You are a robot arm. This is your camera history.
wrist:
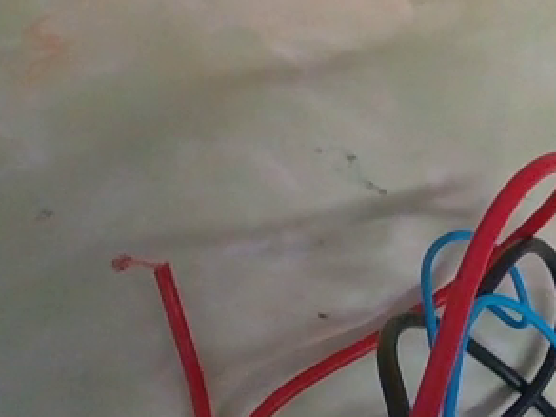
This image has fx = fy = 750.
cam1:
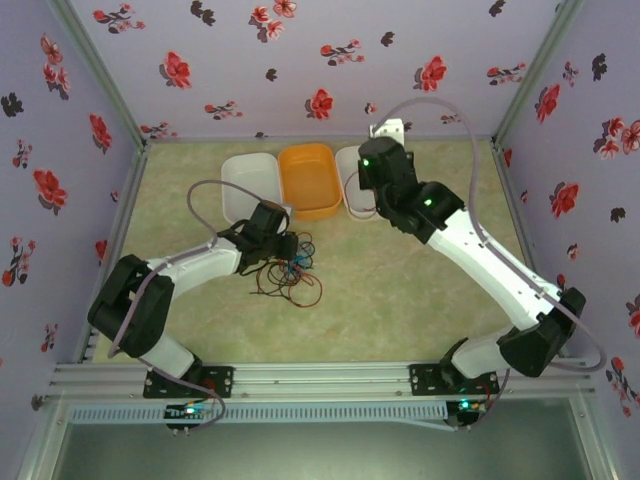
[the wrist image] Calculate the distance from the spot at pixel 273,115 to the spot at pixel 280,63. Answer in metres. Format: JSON {"result_m": 0.012}
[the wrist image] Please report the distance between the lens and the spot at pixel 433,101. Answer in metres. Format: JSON {"result_m": 0.169}
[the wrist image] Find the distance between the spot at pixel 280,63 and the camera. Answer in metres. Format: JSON {"result_m": 0.167}
